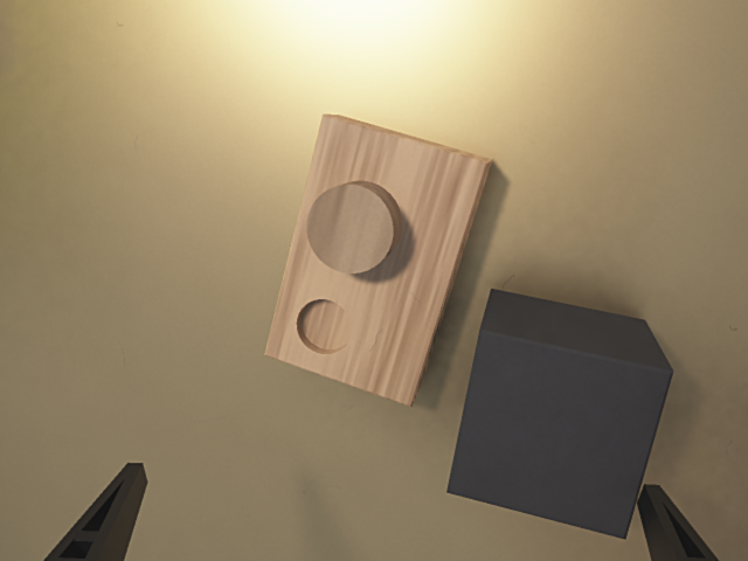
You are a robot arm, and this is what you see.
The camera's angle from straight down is 18 deg.
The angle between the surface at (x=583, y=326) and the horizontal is 90 deg.
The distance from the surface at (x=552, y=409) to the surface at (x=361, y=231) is 2.2 in.
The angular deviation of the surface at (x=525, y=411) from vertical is 90 deg.
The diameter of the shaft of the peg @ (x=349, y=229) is 0.8 in.
